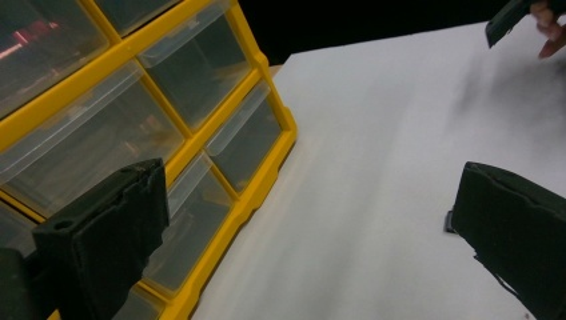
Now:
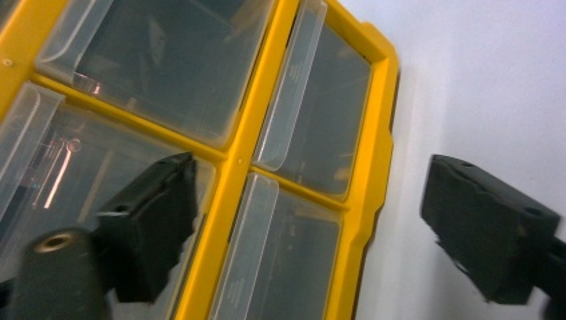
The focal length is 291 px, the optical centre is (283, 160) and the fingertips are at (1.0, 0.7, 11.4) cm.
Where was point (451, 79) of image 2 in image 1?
[317, 154]
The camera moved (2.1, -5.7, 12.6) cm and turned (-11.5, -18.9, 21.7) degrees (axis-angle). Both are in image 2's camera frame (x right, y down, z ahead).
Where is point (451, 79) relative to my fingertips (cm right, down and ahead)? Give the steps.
Match in image 1: (317, 154)
Lens distortion: small
Without the rotation = (317, 154) rotated by (11.5, 18.9, -21.7) degrees = (405, 58)
Parallax in x = 405 - 451 = -46 px
Pixels from centre = 405 - 283 = 122 px
Depth = (focal length * move right - pixels from centre * move ahead) / parallax = (291 * 2.1 - 122 * 12.6) / (-46) = (611.1 - 1537.2) / (-46) = -926.1 / (-46) = 20.1 cm
Right of the camera ~ 11.7 cm
Down from the camera ~ -5.7 cm
From the fingertips = (right, down, depth) - fingertips = (11.7, -5.7, 20.1) - (1.0, 0.7, 11.4) = (10.7, -6.4, 8.7) cm
Would the fingertips close on that exact spot? no
